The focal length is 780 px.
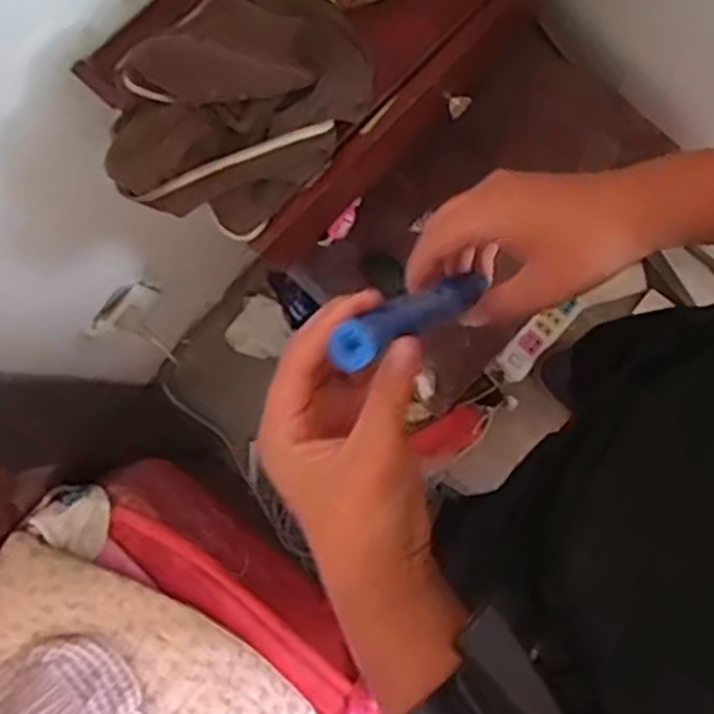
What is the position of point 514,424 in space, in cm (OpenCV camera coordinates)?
(25.7, 10.4, 125.7)

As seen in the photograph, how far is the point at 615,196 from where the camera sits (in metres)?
0.39

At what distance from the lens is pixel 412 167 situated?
94.7 cm

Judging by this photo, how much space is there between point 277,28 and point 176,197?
154mm

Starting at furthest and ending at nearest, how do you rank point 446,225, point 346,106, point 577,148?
point 577,148 → point 346,106 → point 446,225

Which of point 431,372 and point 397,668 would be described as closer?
point 397,668

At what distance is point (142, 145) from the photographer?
0.60m

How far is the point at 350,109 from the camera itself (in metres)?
0.60

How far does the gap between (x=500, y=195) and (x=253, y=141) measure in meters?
0.24

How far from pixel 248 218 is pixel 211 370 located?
0.72m

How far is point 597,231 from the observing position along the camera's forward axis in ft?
1.31

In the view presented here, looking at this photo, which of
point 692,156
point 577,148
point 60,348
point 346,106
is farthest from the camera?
point 60,348

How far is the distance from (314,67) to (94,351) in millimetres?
608

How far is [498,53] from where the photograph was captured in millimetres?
860

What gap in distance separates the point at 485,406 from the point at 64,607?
63.1 cm

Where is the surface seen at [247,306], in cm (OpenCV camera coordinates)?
(-17.3, -9.0, 131.7)

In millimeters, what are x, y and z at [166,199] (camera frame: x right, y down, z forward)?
(-149, -129, 639)

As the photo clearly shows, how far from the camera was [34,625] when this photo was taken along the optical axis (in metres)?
0.87

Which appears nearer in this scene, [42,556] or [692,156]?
[692,156]

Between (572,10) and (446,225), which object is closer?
(446,225)

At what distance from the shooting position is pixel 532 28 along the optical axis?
2.793ft

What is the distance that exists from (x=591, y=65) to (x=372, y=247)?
1.105 feet

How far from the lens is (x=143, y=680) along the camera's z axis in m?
0.86
